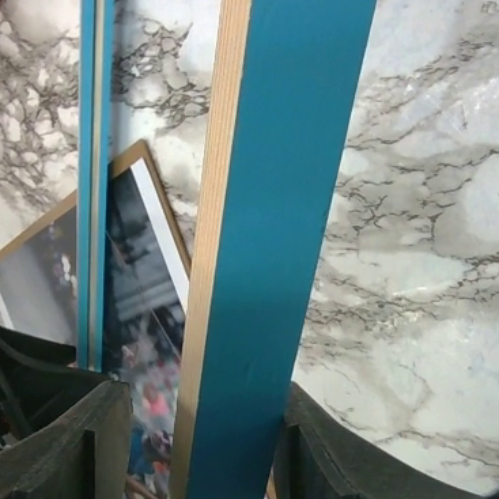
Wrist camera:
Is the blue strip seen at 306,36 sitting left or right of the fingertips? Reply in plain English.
With respect to the fingers, the blue strip seen at 306,36 is located on the right.
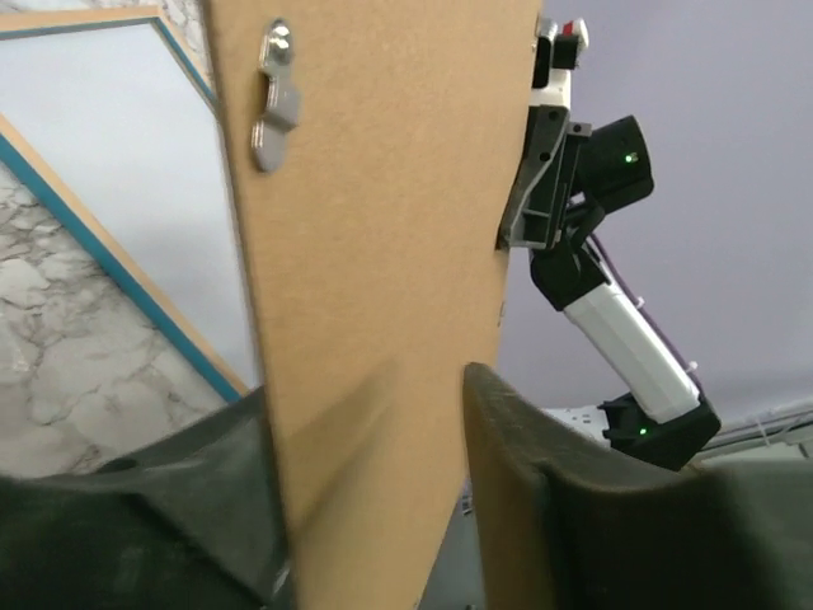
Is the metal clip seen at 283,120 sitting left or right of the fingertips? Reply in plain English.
With respect to the fingers, the metal clip seen at 283,120 is located on the left.
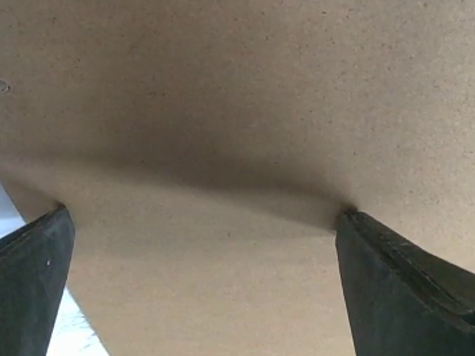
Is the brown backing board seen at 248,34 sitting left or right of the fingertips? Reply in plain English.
With respect to the fingers, the brown backing board seen at 248,34 is located on the right.
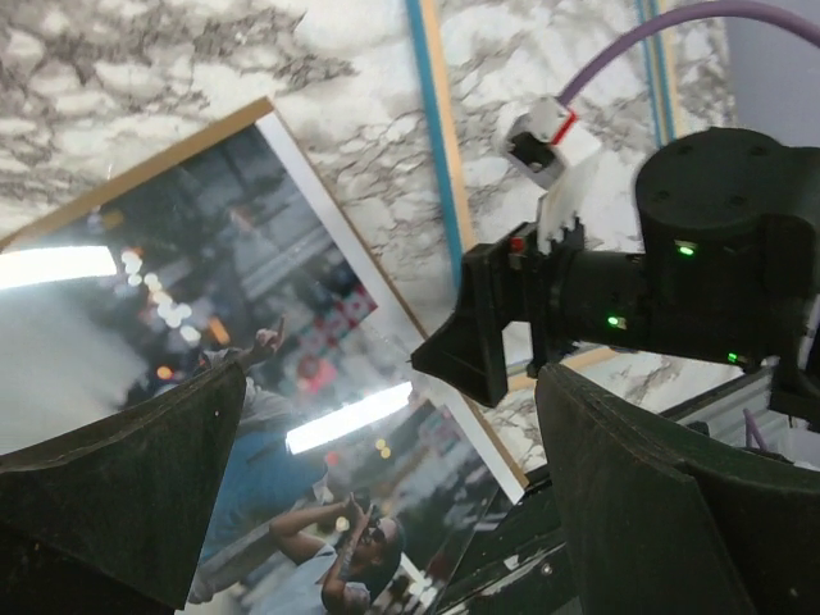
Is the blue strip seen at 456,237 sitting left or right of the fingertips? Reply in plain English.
With respect to the fingers, the blue strip seen at 456,237 is located on the right.
